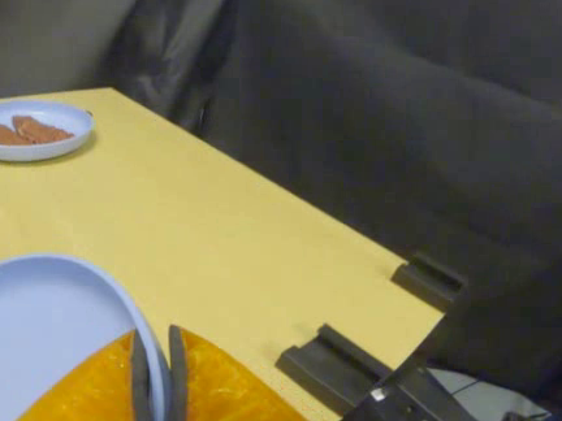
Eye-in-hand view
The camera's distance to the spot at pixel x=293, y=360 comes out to 316 mm.
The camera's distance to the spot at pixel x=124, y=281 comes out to 366 mm.
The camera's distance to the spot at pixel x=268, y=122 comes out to 1041 mm.
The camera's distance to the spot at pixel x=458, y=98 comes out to 768 mm.
